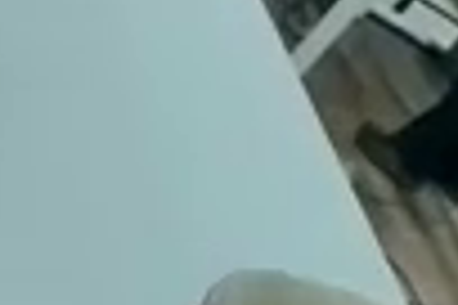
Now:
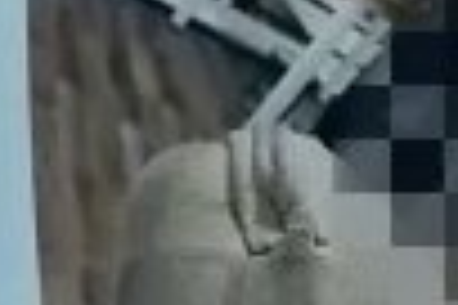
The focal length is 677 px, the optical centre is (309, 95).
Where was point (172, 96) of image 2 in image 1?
hidden
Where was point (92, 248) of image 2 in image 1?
hidden
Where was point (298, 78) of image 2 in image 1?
[355, 7]
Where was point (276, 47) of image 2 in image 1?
out of view
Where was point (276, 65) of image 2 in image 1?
out of view
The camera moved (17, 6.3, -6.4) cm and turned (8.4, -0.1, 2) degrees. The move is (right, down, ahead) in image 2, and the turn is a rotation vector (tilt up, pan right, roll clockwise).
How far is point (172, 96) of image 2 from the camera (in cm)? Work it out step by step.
Match in image 1: hidden, so can't triangulate
Estimated depth ≈ 227.9 cm
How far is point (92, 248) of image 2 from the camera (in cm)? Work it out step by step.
Match in image 1: hidden, so can't triangulate
Estimated depth ≈ 143.1 cm
